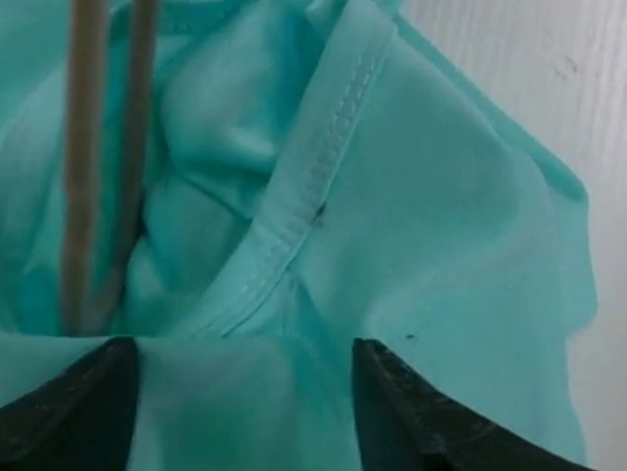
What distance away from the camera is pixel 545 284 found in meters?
0.21

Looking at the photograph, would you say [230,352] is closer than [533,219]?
Yes

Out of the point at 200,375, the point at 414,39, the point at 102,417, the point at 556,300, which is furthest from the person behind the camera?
the point at 414,39

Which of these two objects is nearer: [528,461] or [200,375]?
[528,461]

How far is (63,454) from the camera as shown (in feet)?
0.29

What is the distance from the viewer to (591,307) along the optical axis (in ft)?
0.78

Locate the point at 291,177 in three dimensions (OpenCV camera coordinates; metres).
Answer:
(-0.006, -0.016, 0.191)

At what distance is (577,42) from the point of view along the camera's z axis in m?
0.23

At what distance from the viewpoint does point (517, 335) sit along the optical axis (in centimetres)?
20.9

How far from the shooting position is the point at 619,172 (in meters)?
0.23

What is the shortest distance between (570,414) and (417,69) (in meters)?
0.12

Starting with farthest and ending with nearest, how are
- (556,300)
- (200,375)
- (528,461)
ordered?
(556,300), (200,375), (528,461)

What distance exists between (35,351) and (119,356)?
0.04 m

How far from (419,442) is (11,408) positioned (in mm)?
59

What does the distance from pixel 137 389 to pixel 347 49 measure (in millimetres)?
110

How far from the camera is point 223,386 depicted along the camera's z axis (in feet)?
0.56

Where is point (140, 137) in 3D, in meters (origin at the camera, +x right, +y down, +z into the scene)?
(-0.050, -0.028, 0.195)

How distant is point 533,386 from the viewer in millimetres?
213

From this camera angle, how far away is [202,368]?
0.17 metres

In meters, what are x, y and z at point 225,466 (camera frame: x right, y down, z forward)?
(-0.023, 0.061, 0.175)

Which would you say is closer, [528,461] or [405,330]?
[528,461]

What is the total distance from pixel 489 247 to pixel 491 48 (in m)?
0.08

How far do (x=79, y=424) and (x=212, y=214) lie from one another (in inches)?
4.12
